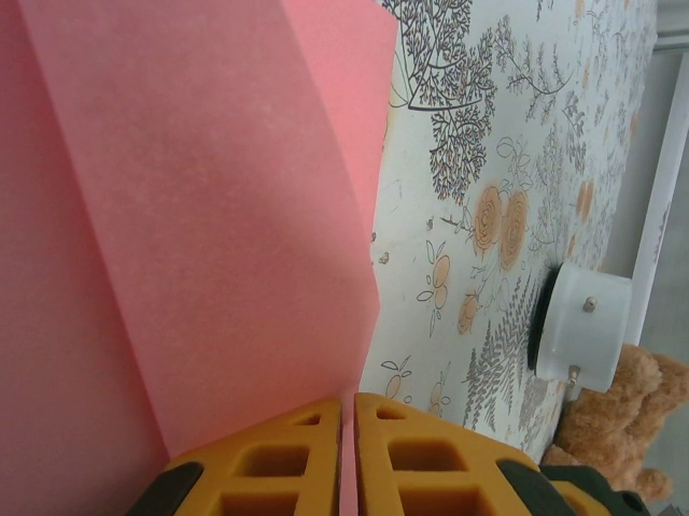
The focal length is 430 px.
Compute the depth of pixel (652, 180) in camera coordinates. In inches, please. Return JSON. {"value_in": 23.7}
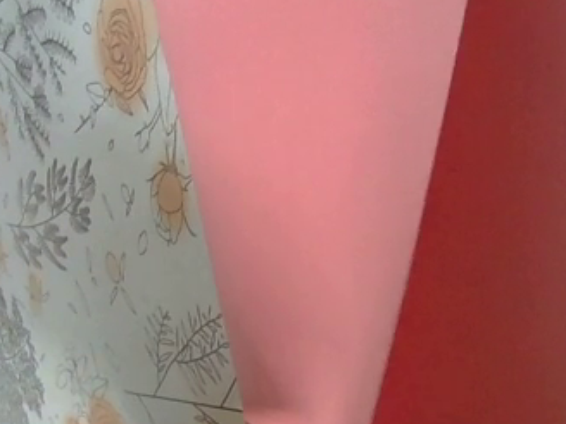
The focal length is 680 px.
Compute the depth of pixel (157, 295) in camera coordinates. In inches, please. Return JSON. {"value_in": 7.0}
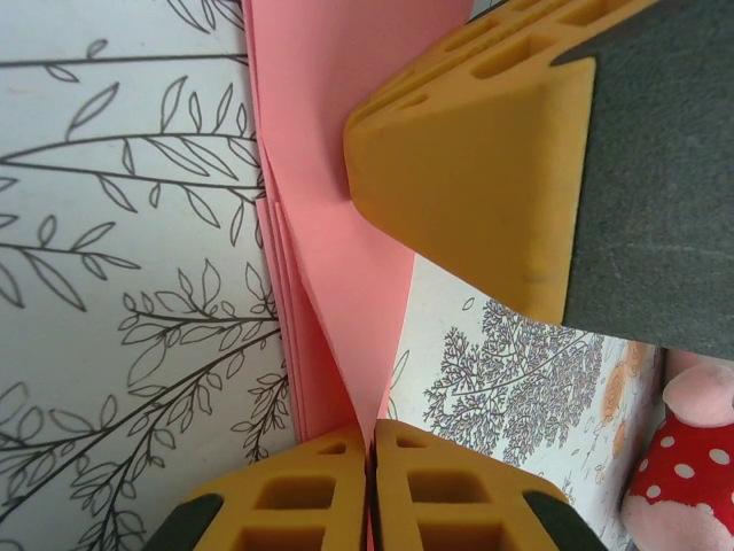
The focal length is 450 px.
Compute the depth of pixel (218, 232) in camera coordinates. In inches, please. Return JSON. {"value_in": 2.7}
